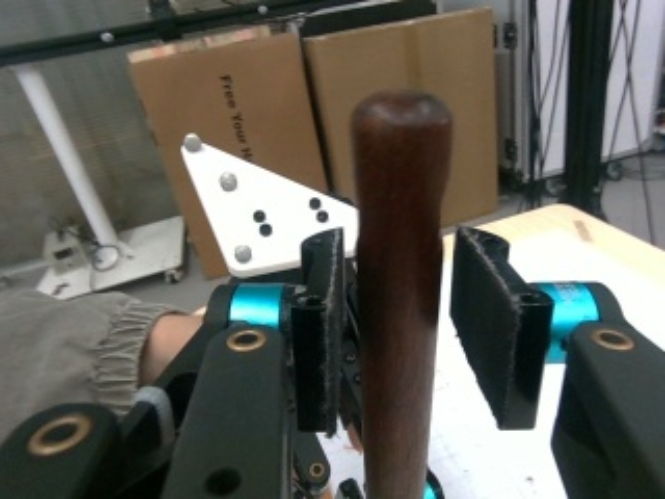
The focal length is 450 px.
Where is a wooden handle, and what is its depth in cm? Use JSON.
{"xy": [397, 208], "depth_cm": 8.5}
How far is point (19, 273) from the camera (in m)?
2.402
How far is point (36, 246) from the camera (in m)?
2.408
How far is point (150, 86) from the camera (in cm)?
164.5
